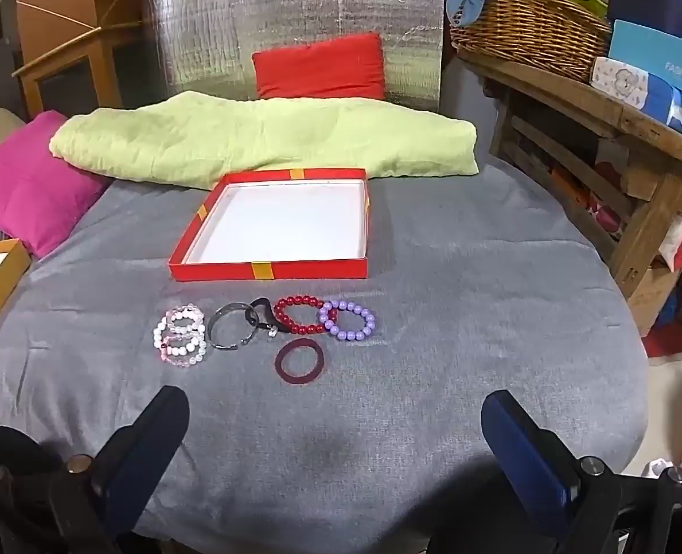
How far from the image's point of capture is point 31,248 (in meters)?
0.50

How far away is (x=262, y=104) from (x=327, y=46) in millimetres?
328

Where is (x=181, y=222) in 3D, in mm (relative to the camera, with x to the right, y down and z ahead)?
(-274, -96, 559)

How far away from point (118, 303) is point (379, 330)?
347 mm

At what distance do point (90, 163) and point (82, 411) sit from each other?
0.52 meters

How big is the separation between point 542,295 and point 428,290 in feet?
0.52

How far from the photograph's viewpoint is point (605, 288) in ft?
1.40

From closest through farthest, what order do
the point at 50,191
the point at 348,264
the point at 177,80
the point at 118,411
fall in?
the point at 118,411 → the point at 348,264 → the point at 50,191 → the point at 177,80

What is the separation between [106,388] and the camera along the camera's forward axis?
31.7 cm

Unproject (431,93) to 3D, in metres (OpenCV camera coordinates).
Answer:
(0.303, -0.615, 1.042)

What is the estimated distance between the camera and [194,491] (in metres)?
0.25

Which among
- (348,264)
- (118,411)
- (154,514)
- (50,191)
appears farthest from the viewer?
(50,191)

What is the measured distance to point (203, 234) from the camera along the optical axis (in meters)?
0.52

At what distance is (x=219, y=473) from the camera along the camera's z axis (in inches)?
10.43

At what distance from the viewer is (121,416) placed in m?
0.30

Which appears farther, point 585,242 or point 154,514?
point 585,242

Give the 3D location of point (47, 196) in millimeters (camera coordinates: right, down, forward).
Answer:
(-606, -173, 530)

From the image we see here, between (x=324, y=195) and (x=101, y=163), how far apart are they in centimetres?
46.5

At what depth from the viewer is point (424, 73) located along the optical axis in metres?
1.00

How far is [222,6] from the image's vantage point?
2.788ft

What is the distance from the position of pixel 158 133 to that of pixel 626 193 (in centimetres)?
102.1

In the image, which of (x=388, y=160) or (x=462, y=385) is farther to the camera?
(x=388, y=160)

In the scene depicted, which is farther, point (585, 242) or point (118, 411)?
point (585, 242)
